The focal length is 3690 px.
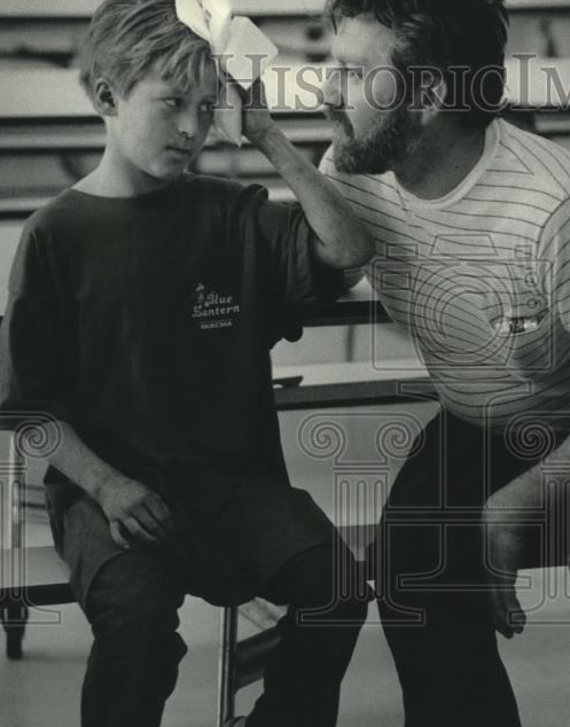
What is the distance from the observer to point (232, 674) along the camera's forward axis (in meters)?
5.45

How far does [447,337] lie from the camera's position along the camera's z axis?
17.1 feet

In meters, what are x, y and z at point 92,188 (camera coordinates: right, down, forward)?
(-0.26, -0.24, 5.01)

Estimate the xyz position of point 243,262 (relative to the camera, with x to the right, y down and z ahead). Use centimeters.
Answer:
(-6, -14, 506)

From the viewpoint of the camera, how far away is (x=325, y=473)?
17.4 feet

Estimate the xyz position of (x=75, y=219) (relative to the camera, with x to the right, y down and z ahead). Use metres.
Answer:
(-0.28, -0.19, 4.97)

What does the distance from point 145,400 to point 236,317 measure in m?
0.17

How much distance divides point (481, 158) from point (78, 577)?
0.81 metres

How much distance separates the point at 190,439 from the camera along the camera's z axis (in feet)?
16.7

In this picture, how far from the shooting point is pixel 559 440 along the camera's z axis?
5.20 meters

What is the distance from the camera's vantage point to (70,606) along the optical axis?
17.5 feet

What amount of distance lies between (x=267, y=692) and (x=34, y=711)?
1.76ft

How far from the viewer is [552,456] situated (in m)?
5.18

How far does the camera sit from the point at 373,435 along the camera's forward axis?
535cm

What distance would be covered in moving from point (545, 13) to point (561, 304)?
1.86ft

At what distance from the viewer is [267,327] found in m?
5.11

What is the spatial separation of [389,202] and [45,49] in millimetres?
727

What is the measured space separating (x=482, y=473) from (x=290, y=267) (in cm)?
45
